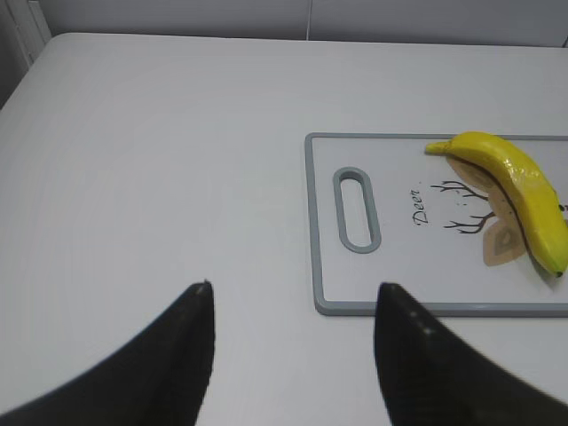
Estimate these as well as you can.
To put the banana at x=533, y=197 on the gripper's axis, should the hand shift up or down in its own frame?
down

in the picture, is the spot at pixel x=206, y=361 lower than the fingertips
yes

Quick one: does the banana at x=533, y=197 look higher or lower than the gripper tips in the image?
higher

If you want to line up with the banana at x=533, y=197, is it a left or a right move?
right

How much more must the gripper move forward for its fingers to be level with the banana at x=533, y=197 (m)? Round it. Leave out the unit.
0.29

